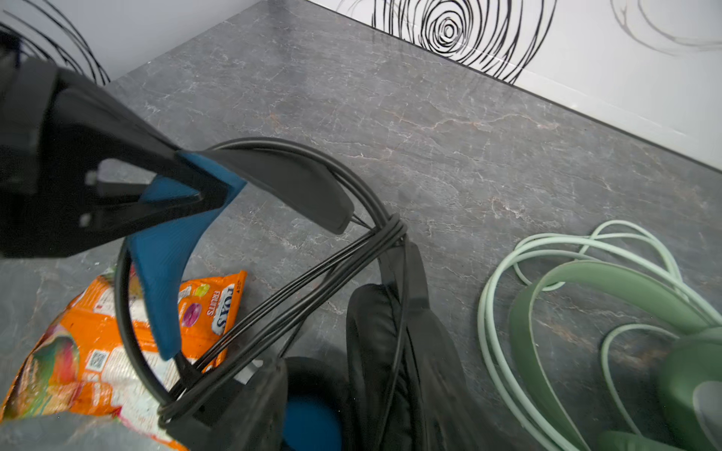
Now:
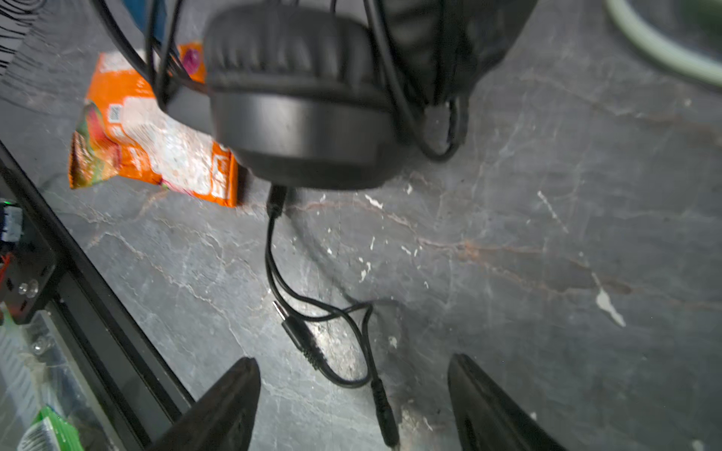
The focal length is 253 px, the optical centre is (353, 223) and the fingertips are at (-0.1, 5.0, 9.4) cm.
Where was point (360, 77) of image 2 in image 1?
out of view
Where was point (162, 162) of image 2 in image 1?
[130, 405]
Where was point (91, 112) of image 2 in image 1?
[66, 350]
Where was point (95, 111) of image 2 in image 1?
[72, 350]
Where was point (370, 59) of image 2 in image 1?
out of view
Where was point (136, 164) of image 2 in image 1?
[95, 398]
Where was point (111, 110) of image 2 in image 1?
[93, 355]
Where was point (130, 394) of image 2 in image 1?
out of view
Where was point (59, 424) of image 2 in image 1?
out of view
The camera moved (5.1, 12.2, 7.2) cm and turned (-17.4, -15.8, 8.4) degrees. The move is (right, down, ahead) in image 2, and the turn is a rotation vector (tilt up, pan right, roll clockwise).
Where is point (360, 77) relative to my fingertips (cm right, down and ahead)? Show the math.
Same point in image 1: out of view, so can't triangulate
Estimated depth ~ 7.7 cm
Right of the camera ~ 0.2 cm
Down from the camera ~ -4.2 cm
Offset = (right, down, depth) - fingertips = (0.2, -4.2, 7.7) - (-0.1, 5.0, 9.4) = (0.3, -9.2, -1.7) cm
Between the fingers? no
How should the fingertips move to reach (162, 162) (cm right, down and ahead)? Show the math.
Same point in image 1: (130, 405)
Lens distortion: small, but non-square pixels can throw off triangulation
Estimated depth ~ 18.9 cm
Right of the camera ~ -14.2 cm
Down from the camera ~ -4.3 cm
Offset = (right, down, depth) - fingertips = (-14.2, -4.3, 18.9) - (-0.1, 5.0, 9.4) = (-14.1, -9.3, 9.5) cm
Between the fingers? no
